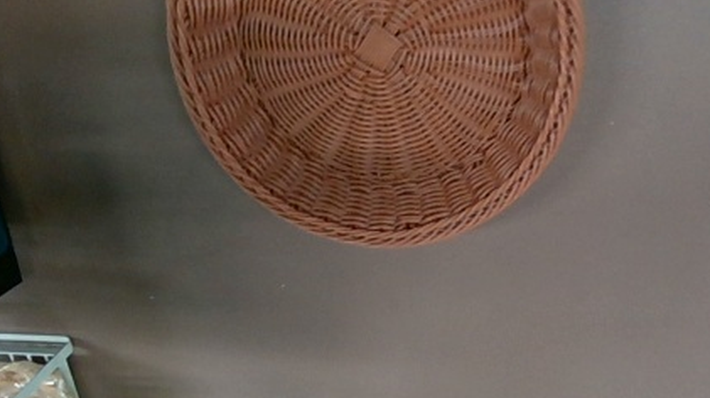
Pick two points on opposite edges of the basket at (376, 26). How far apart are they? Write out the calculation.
Actual size ≈ 29.1 cm
Opposite edges: (171, 45), (582, 45)
Size in pixels = 582 − 171 = 411 px
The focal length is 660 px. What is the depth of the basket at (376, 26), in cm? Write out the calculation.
Depth = focal length × actual size ÷ size in pixels = 660 × 29.1 ÷ 411 = 46.7 cm
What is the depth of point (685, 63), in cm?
48.9
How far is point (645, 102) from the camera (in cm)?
50.5
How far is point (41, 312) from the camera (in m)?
0.660
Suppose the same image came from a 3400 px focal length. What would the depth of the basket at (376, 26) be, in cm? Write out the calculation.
Depth = focal length × actual size ÷ size in pixels = 3400 × 29.1 ÷ 411 = 240.7 cm
